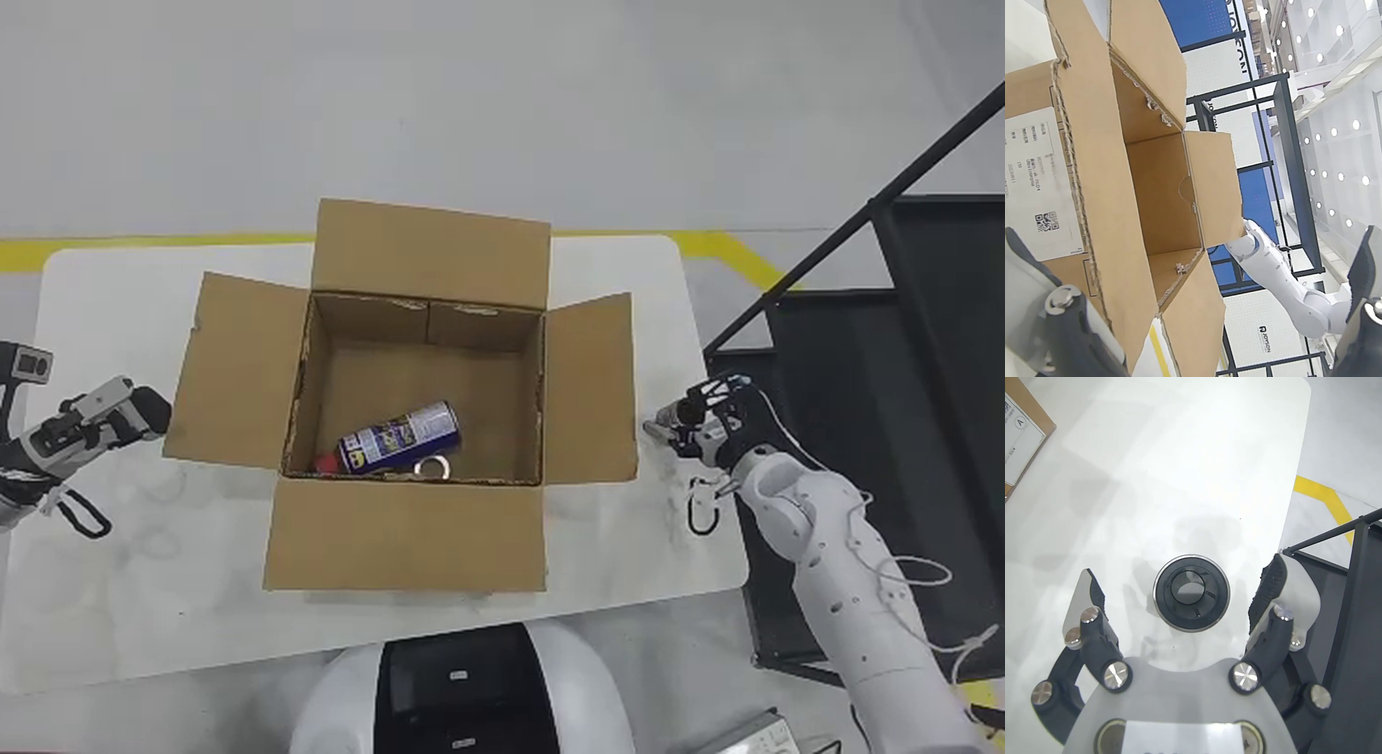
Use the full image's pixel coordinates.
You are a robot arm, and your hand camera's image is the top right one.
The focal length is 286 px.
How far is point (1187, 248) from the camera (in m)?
0.559
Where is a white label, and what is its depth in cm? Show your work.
Pixel: (1025, 183)
Edge pixels: (1014, 116), (1046, 259)
Apparent size = √((1046 − 1014)² + (259 − 116)²) = 147 px
Actual size ≈ 12.8 cm
Depth = focal length × actual size ÷ apparent size = 286 × 12.8 ÷ 147 = 24.9 cm
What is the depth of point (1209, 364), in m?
0.330
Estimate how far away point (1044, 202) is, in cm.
24.4
